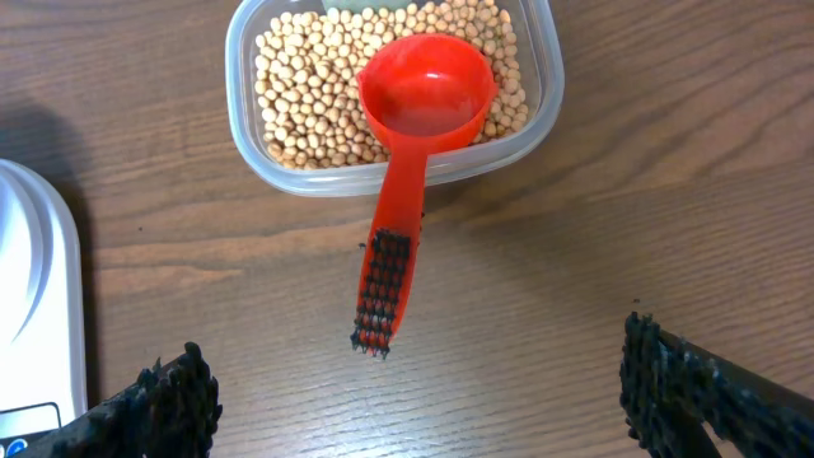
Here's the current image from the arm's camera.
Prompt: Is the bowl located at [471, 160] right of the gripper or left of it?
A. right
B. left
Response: A

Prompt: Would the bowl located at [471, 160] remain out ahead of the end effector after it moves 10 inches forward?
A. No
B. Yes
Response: A

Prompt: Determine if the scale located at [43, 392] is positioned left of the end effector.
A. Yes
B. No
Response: A

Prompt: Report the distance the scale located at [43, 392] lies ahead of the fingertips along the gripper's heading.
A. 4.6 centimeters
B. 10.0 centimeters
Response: B

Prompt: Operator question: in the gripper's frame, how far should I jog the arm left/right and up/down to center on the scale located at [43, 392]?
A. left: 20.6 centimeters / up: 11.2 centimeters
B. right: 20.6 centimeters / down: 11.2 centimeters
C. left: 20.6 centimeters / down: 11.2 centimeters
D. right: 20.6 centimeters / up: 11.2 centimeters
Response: C

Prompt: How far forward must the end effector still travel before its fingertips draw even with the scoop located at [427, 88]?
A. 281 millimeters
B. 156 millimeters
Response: B

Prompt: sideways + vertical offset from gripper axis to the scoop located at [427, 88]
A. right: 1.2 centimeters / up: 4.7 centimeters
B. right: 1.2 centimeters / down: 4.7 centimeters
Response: A

